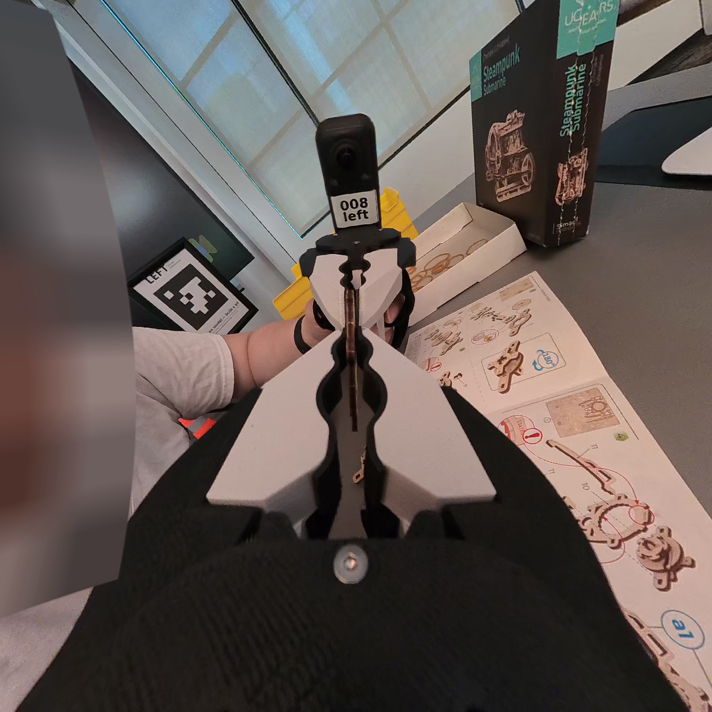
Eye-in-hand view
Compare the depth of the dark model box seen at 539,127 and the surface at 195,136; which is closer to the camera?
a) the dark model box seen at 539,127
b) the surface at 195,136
a) the dark model box seen at 539,127
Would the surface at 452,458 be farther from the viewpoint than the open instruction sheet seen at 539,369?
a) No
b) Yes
a) No
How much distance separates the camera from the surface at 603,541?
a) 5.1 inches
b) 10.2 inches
a) 5.1 inches
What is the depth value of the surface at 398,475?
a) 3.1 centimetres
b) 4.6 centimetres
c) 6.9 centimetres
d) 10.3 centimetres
c) 6.9 centimetres
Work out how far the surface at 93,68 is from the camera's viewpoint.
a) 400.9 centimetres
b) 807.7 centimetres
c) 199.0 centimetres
c) 199.0 centimetres
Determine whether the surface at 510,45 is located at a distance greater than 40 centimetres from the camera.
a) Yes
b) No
b) No
